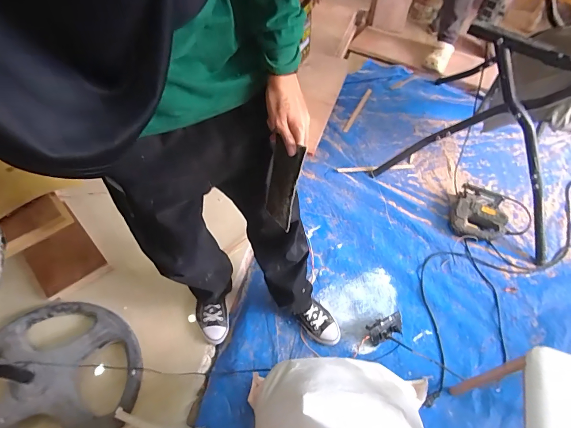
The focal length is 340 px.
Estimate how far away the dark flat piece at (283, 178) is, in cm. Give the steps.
Endpoints: (303, 146), (284, 231)
Actual size ≈ 15.8 cm
Apparent size = √((303 - 284)² + (231 - 146)²) = 87 px
Depth = focal length × actual size / apparent size = 340 × 15.8 / 87 = 61.7 cm
